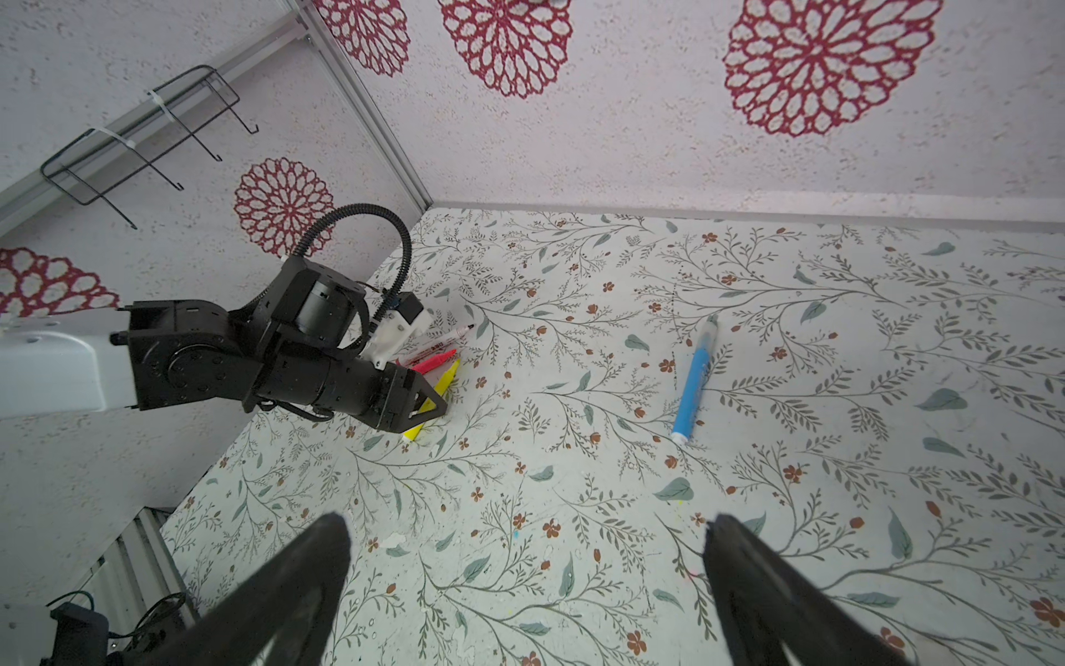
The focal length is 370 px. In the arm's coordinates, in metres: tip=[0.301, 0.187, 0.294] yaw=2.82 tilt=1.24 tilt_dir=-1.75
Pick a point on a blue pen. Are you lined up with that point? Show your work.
Blue pen: pixel (708, 334)
Where the gripper would land if it went straight down: (661, 640)
Gap right in the picture: about 0.110 m
Gap up in the picture: about 0.239 m
Picture right, in the arm's axes = (cos(yaw), sin(yaw)) = (cos(2.82), sin(2.82)) = (-0.949, 0.316)
Picture up, in the arm's axes = (-sin(yaw), cos(yaw)) = (-0.316, -0.949)
Move = gap right * picture right + gap up * picture up = 0.110 * (-0.949, 0.316) + 0.239 * (-0.316, -0.949) = (-0.180, -0.192) m
New position = tip + move = (0.301, 0.187) + (-0.180, -0.192) = (0.121, -0.005) m
Length of the move = sqrt((-0.180)^2 + (-0.192)^2) = 0.263 m
Lined up (within 0.02 m)? 0.263 >= 0.02, so no
